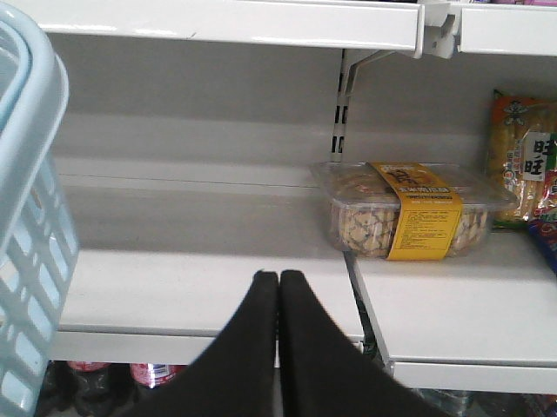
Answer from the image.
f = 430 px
how far to the light blue basket at (39, 247) from the fingertips
(Unit: centimetres) Roughly is fine.
Around 15 cm to the light blue basket at (39, 247).

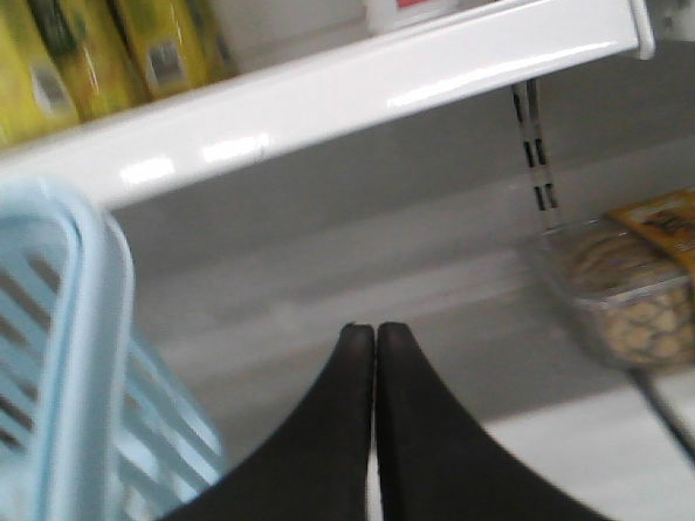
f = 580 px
how far to the light blue basket at (105, 438) from the fingertips
(Unit: centimetres) Roughly is fine.
Around 9 cm to the light blue basket at (105, 438).

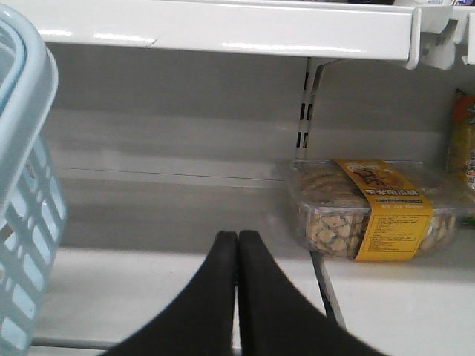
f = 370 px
how far to the light blue basket at (32, 203) from the fingertips
(Unit: centimetres) Roughly is fine.
Around 15 cm to the light blue basket at (32, 203).

